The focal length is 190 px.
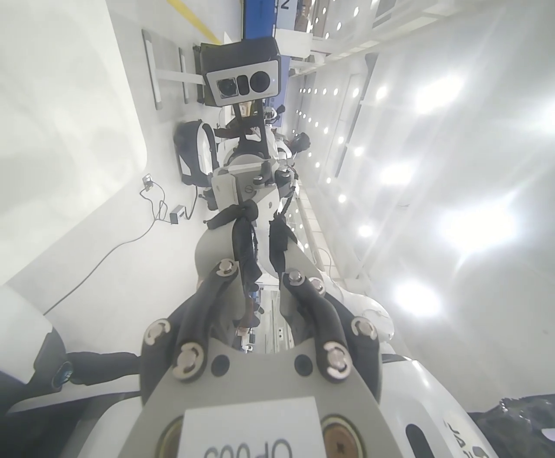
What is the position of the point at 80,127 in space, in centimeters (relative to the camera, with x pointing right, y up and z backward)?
(-27.7, 14.9, -28.8)

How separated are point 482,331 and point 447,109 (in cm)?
376.0

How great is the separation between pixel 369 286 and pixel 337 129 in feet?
16.808

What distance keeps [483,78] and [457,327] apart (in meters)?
4.038

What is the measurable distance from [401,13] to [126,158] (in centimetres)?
641.9

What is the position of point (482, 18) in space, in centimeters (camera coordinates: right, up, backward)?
(338.9, 328.1, -303.0)

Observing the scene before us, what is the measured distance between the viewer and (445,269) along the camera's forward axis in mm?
3479

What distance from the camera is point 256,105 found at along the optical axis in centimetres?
21.4

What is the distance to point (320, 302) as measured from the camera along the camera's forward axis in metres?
0.079

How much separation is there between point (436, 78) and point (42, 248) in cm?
565.7

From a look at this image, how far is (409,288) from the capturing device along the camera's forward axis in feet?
13.519

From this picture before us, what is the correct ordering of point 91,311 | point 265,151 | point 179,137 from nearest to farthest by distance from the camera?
point 265,151 → point 91,311 → point 179,137

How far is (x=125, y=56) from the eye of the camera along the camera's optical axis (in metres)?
1.253

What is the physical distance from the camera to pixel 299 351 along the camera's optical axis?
0.064 m

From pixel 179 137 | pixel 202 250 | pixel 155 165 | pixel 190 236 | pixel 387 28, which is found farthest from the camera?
pixel 387 28

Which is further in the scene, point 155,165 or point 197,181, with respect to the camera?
point 197,181

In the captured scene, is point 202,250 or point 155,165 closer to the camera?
point 202,250

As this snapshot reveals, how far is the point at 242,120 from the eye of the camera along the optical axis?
22.7 cm

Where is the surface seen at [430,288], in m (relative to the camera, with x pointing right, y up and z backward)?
(3.152, -1.165, -3.722)

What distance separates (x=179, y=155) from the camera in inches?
81.63

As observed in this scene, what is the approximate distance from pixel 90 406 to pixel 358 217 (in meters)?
6.008

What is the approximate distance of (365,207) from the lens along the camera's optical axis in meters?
5.311

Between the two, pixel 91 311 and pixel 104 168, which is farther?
pixel 91 311
